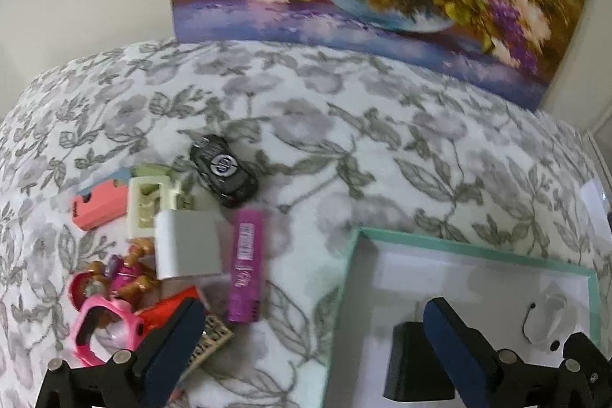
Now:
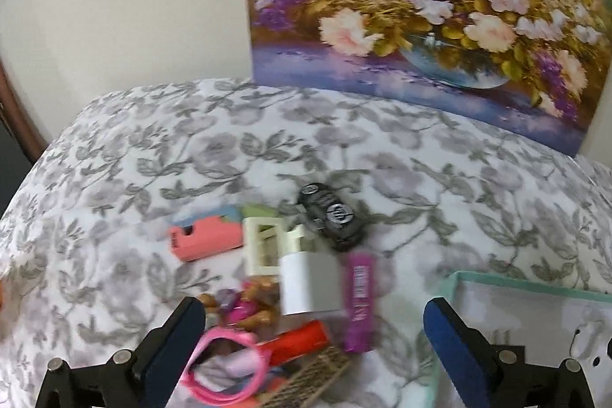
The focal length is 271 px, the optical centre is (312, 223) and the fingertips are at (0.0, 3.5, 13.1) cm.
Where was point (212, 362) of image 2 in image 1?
[107, 332]
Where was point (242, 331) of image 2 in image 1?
[114, 298]
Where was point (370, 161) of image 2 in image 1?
[278, 108]
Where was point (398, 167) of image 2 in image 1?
[309, 113]
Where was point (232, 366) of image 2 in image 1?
[116, 336]
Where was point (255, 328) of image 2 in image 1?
[134, 296]
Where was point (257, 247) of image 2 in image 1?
[140, 208]
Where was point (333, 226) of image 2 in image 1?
[216, 179]
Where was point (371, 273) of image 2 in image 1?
[260, 231]
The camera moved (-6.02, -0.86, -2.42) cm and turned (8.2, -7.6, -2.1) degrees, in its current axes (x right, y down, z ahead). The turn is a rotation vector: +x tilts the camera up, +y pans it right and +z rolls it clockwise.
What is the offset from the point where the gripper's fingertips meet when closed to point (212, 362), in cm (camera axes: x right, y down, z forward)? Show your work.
In image 1: (107, 332)
Lens distortion: too large to triangulate
Estimated depth: about 18.2 cm
Right of the camera: about -7.9 cm
Down from the camera: about 10.9 cm
Offset = (right, down, depth) - fingertips = (-7.9, 10.9, 18.2) - (0.0, 3.5, 13.1) = (-7.9, 7.4, 5.1) cm
Between the fingers? no
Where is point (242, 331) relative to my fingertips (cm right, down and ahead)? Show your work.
In image 1: (114, 298)
Lens distortion: too large to triangulate
Estimated depth: about 16.1 cm
Right of the camera: about -4.5 cm
Down from the camera: about 7.0 cm
Offset = (right, down, depth) - fingertips = (-4.5, 7.0, 16.1) - (0.0, 3.5, 13.1) = (-4.5, 3.5, 3.0) cm
Between the fingers? no
